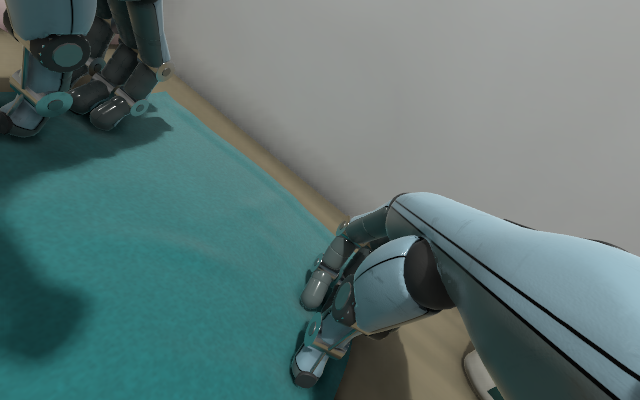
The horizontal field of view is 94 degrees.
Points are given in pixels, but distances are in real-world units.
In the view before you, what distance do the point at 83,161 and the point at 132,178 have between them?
27mm

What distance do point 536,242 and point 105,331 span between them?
0.157 m

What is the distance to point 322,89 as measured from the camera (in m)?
0.326

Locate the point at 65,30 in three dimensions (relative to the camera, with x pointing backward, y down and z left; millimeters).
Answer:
(-130, -74, 111)

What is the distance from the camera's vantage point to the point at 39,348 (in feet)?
0.358

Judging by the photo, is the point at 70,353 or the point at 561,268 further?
the point at 70,353

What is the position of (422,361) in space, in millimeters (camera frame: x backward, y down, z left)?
(-248, 134, -85)

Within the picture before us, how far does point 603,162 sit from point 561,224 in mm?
69

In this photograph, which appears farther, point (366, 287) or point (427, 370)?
point (427, 370)

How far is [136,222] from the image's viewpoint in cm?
17.3

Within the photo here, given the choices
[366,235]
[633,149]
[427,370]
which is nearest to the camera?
[366,235]

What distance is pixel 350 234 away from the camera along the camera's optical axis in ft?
0.638

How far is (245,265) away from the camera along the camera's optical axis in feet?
0.654

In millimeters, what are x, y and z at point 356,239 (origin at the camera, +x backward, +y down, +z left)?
(-193, 25, -23)

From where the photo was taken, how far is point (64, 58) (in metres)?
0.143

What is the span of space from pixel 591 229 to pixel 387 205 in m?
0.282

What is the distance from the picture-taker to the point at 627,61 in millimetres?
256

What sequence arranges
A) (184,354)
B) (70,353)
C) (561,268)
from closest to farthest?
(561,268)
(70,353)
(184,354)

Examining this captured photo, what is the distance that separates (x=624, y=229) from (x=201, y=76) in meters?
0.480

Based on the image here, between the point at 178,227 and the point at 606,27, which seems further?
the point at 606,27

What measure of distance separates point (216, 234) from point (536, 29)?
0.318 metres

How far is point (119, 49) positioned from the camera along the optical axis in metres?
0.211

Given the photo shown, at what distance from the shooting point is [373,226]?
171mm
